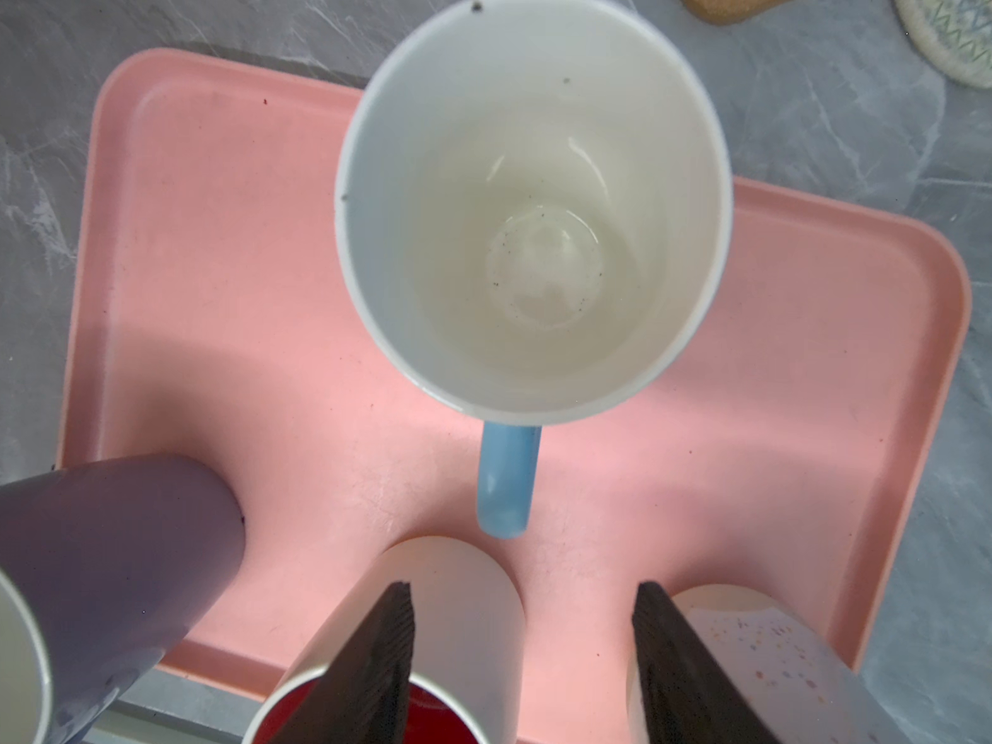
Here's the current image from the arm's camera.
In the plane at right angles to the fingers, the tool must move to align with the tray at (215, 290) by 14.8 centimetres left and 2.4 centimetres up.
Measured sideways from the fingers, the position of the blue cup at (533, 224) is 0.4 centimetres right.
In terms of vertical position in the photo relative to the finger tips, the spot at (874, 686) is further down.
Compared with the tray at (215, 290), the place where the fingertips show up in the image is lower.
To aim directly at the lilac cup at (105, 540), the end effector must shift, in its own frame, down.
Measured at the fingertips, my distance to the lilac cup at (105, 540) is 15.9 centimetres.
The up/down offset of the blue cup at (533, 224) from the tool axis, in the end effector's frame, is 5.3 centimetres up.
